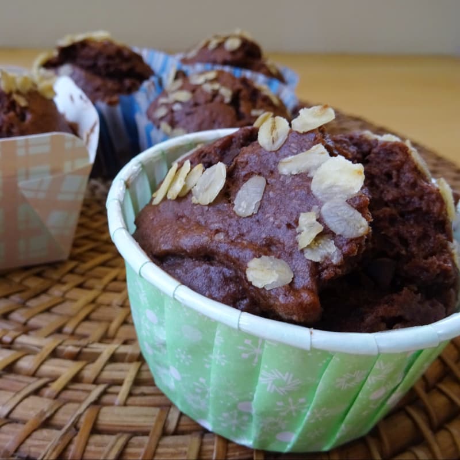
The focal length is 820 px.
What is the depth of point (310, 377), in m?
0.178
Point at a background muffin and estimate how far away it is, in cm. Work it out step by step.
Pixel: (211, 103)
Edges: (148, 109), (278, 98)
Apparent size = √((278 − 148)² + (109 − 98)²) = 130 px
Real size ≈ 4.5 cm
Distance = focal length × real size ÷ apparent size = 820 × 4.5 ÷ 130 = 28.4 cm
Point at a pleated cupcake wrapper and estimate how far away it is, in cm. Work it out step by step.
Pixel: (174, 65)
Edges: (135, 98), (296, 75)
Apparent size = √((296 − 135)² + (98 − 75)²) = 163 px
Real size ≈ 6.4 cm
Distance = focal length × real size ÷ apparent size = 820 × 6.4 ÷ 163 = 32.2 cm
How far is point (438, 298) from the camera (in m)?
0.191
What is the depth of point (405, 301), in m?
0.184
